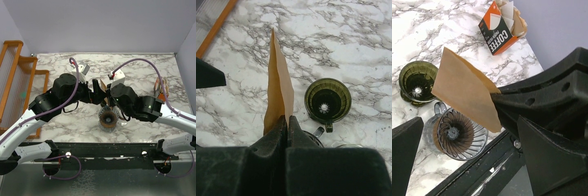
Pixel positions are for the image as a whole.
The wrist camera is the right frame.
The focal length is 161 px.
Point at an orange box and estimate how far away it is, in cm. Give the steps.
Location: (499, 35)
Opposite edges: (485, 14), (506, 48)
Size in the image = sqrt((506 - 485)**2 + (48 - 14)**2) = 40 px
True size ~ 14.2 cm
Distance from the camera = focal length * true size / size in the image = 161 * 14.2 / 40 = 57.2 cm
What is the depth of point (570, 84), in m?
0.11
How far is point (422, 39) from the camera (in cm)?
49.8
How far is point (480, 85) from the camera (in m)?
0.16
